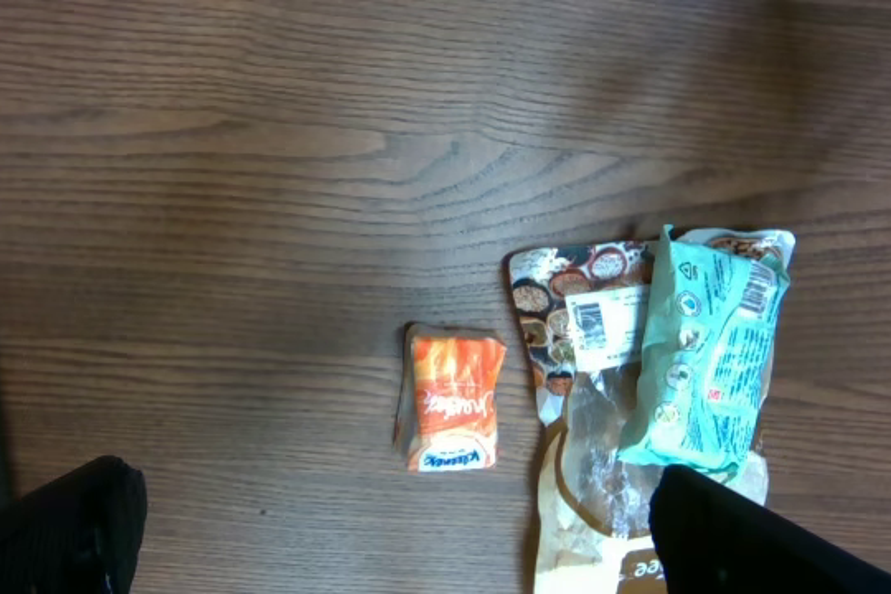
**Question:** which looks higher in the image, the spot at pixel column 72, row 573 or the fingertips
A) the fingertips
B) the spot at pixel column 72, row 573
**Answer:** A

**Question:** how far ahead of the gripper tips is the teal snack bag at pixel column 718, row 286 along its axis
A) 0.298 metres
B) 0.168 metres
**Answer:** B

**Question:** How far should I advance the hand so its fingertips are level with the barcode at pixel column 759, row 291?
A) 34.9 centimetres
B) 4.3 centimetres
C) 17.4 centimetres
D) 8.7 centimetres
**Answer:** C

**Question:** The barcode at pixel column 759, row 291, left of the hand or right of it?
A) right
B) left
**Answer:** A

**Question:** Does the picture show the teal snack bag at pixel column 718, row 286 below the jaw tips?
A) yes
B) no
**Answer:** B

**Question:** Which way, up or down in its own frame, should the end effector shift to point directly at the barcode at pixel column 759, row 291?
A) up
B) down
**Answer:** B

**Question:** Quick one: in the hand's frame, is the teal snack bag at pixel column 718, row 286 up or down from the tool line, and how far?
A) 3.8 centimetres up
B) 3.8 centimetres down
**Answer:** B

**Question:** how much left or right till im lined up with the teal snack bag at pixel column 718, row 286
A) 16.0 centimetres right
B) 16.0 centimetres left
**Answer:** A

